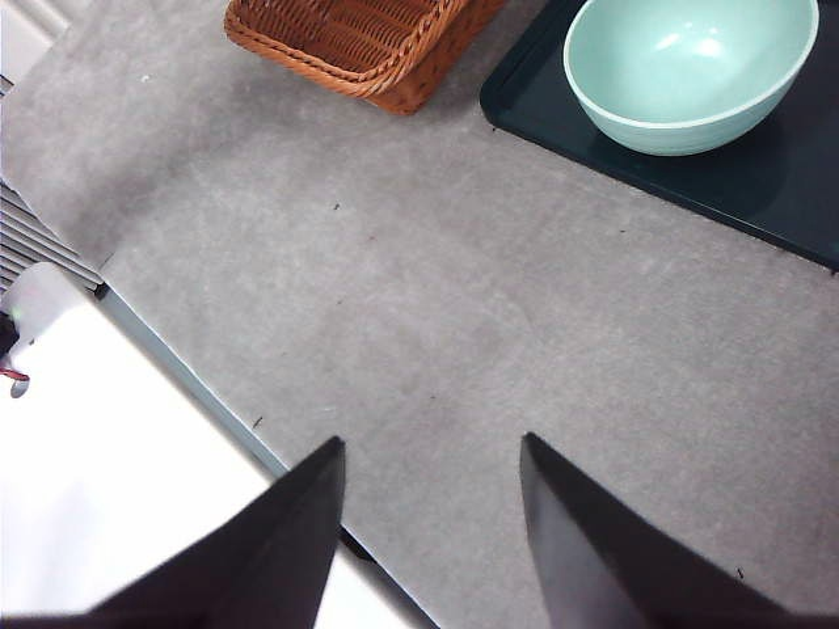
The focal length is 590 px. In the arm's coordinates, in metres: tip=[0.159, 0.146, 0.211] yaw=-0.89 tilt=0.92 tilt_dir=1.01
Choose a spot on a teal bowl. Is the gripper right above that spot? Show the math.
Teal bowl: at (674, 77)
Where the gripper would land: (585, 551)
Offset right in the image ≈ 0.085 m
Offset up in the image ≈ 0.261 m
Image right, in the arm's axes = (cos(yaw), sin(yaw)) = (cos(-0.89), sin(-0.89)) = (0.629, -0.777)
Image up, in the arm's axes = (-sin(yaw), cos(yaw)) = (0.777, 0.629)
Move = offset right × image right + offset up × image up = 0.085 × (0.629, -0.777) + 0.261 × (0.777, 0.629) = (0.256, 0.098) m
Target = tip + move = (0.159, 0.146) + (0.256, 0.098) = (0.415, 0.244) m
Length of the move = √(0.256² + 0.098²) = 0.274 m
Lined up (within 0.02 m)? 0.274 ≥ 0.02, so no
